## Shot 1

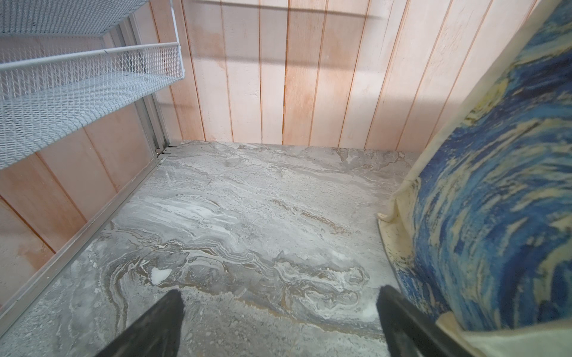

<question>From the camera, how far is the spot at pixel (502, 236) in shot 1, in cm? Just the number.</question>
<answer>13.3</answer>
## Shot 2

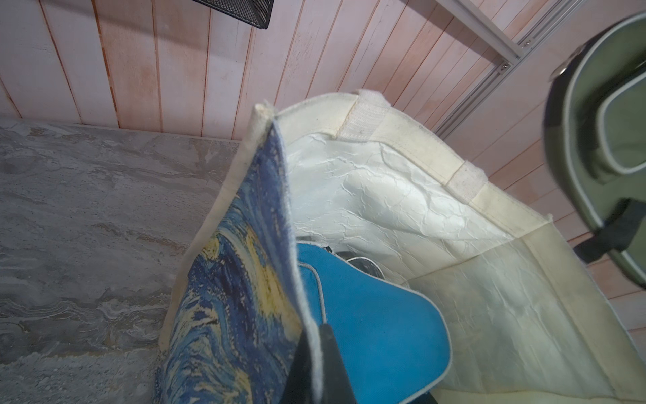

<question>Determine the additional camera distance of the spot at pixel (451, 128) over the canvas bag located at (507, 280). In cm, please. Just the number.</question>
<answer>52.7</answer>
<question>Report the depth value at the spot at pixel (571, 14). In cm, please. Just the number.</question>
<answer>54.7</answer>
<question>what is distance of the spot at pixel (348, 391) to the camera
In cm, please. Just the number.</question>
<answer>6.2</answer>
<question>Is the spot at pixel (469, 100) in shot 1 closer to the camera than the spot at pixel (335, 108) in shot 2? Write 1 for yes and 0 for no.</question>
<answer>0</answer>
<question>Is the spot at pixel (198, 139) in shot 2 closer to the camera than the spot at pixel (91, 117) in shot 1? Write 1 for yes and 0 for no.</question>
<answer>0</answer>
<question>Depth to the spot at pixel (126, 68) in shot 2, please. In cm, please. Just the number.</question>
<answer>35.3</answer>
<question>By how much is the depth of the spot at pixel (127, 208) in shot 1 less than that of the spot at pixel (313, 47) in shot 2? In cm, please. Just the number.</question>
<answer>14.8</answer>
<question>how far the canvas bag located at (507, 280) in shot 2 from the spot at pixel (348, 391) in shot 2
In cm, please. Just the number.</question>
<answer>26.3</answer>
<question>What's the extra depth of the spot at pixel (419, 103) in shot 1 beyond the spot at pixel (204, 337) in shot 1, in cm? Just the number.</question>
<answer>25.0</answer>
